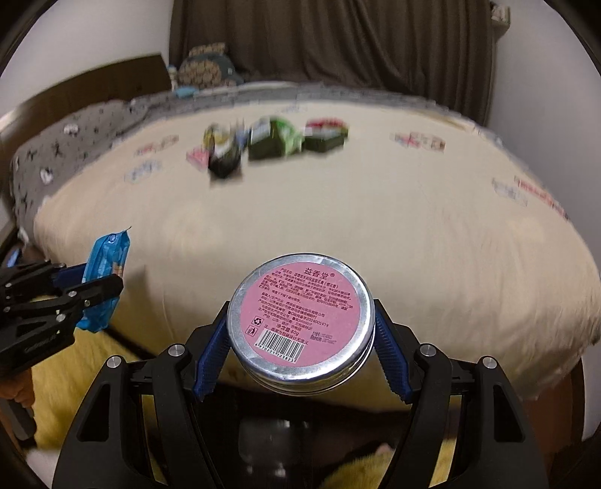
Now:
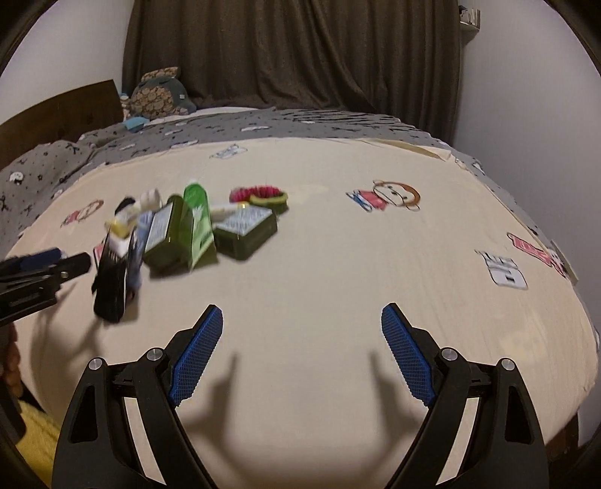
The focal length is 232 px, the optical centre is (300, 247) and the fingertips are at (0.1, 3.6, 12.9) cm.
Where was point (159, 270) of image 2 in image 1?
[258, 158]
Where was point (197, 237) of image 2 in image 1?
[289, 140]
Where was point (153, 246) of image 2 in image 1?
[259, 141]
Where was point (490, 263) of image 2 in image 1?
[497, 188]
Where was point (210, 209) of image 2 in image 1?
[295, 128]
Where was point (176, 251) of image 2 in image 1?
[276, 144]
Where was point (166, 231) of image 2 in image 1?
[270, 132]
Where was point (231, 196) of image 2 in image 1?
[308, 123]
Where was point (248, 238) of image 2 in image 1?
[327, 143]
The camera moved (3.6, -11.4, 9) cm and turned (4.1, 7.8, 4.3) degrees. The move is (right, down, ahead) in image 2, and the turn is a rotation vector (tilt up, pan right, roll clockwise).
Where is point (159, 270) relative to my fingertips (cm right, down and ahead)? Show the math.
In image 1: (258, 158)
Lens distortion: too large to triangulate
Depth by eye ≈ 19.5 cm
Right of the camera ≈ -13.7 cm
Down from the camera ≈ 2.2 cm
From the fingertips = (right, down, depth) − fingertips = (-13.7, 2.2, 19.5) − (0.1, 3.6, 12.9) = (-13.8, -1.4, 6.6) cm
If I closed now, would that point be between the fingertips? no
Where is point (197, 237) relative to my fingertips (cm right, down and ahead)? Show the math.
In image 1: (289, 140)
Lens distortion: too large to triangulate
Depth by eye ≈ 21.1 cm
Right of the camera ≈ -10.0 cm
Down from the camera ≈ -0.9 cm
From the fingertips = (right, down, depth) − fingertips = (-10.0, -0.9, 21.1) − (0.1, 3.6, 12.9) = (-10.1, -4.5, 8.2) cm
If I closed now, would that point be between the fingertips? no
